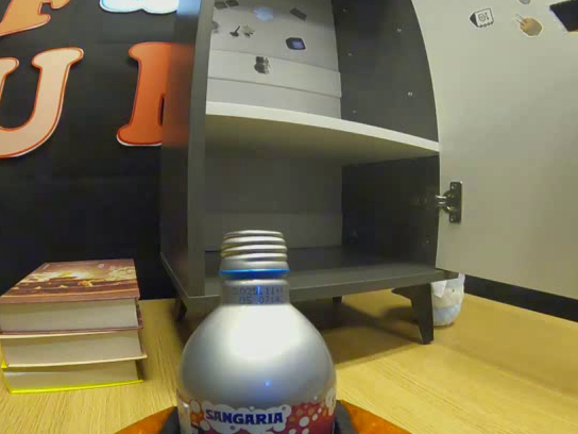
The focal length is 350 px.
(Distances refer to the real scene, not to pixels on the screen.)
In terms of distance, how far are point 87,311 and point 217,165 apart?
0.34 metres

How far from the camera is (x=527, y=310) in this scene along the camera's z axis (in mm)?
607

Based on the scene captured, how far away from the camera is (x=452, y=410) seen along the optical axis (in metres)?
0.28

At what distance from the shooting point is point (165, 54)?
67.7 centimetres

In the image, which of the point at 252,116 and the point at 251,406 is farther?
the point at 252,116

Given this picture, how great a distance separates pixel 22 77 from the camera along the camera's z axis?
543 millimetres

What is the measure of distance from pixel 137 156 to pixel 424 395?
70.1 centimetres

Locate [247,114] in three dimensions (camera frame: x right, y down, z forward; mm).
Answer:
(-38, -114, 316)

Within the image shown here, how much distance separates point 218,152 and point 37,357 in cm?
41.6

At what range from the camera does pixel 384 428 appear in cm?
10.6

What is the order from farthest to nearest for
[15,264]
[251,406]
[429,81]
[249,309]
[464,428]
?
[15,264] → [429,81] → [464,428] → [249,309] → [251,406]

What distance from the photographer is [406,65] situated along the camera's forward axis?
0.52 m

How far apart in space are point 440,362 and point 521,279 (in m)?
0.17

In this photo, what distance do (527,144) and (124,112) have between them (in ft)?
2.39

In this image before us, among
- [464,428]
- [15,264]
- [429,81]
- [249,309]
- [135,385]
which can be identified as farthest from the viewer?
[15,264]

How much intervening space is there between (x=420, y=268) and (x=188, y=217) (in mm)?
319

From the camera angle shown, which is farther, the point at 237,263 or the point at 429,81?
the point at 429,81

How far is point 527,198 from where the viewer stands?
0.33 m

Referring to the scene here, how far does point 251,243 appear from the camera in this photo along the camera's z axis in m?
0.12

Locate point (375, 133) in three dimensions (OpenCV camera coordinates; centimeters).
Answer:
(10.4, -11.4, 38.7)

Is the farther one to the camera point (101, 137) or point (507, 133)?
point (101, 137)

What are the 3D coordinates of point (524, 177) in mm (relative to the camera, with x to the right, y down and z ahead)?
(283, -64, 337)

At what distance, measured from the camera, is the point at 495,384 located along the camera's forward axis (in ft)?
1.06
